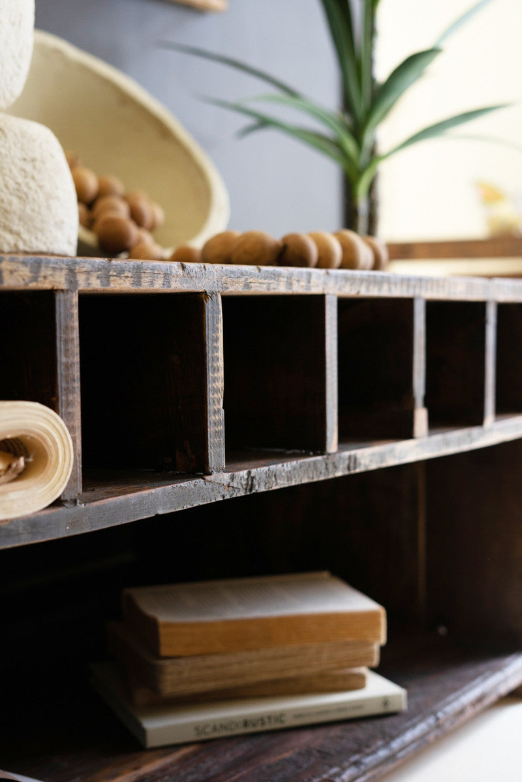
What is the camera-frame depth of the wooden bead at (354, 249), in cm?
86.0
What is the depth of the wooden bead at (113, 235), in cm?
97.5
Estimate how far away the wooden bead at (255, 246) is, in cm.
78.1
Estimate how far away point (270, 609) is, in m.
0.96
